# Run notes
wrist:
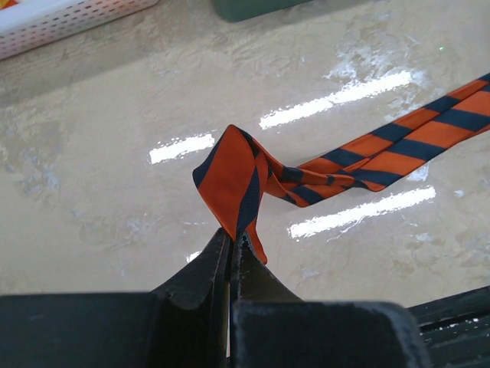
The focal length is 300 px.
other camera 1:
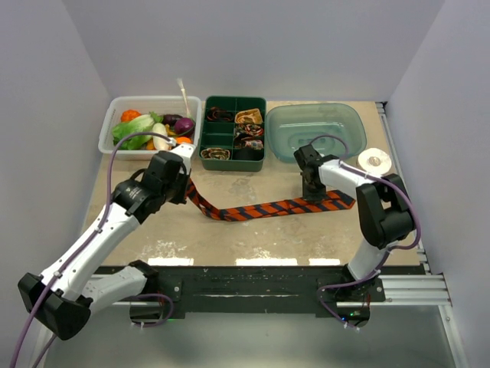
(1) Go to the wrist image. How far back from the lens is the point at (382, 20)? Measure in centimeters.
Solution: Looks like 30.6 centimetres.
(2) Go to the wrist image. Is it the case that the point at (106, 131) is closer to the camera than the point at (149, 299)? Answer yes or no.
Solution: no
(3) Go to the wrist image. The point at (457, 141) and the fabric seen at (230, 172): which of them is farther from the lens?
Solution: The point at (457, 141).
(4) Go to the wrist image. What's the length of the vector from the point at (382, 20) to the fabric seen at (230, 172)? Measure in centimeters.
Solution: 27.2 centimetres
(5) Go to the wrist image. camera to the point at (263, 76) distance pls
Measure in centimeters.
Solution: Around 31.6 centimetres.
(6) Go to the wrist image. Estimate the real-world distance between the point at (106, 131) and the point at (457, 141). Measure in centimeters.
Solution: I get 37.6 centimetres.
